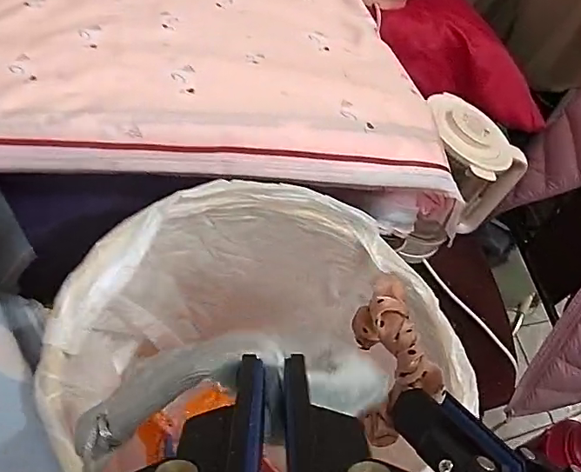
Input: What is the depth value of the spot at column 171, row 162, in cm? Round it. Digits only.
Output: 36
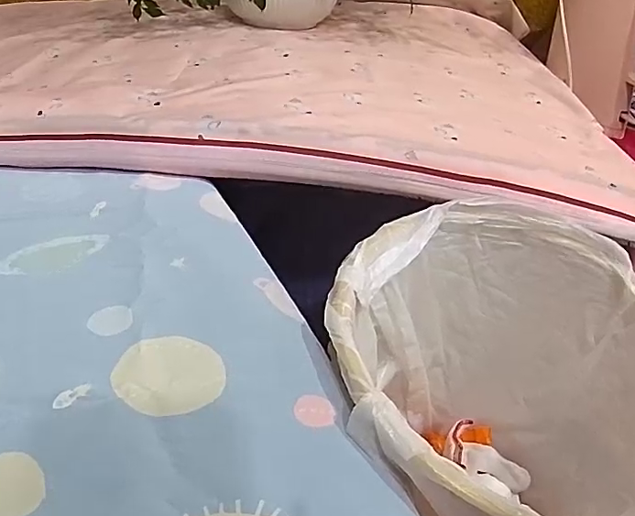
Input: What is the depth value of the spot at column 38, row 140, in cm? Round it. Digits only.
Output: 41
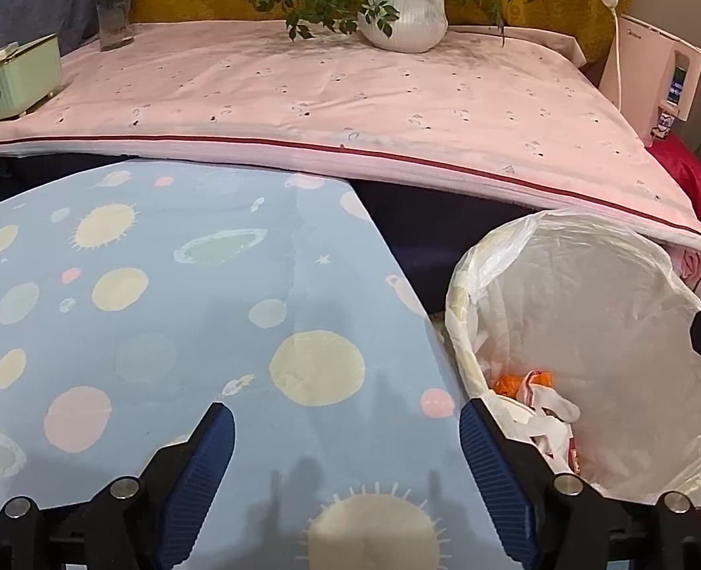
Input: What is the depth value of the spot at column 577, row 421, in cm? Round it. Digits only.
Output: 38
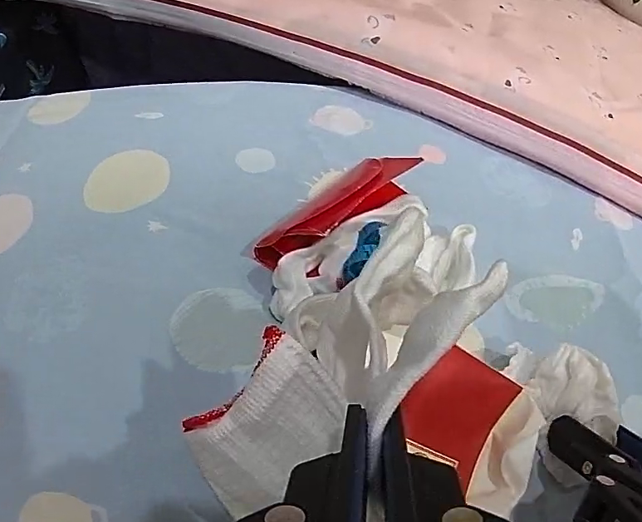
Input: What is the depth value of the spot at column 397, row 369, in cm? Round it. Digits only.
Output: 13
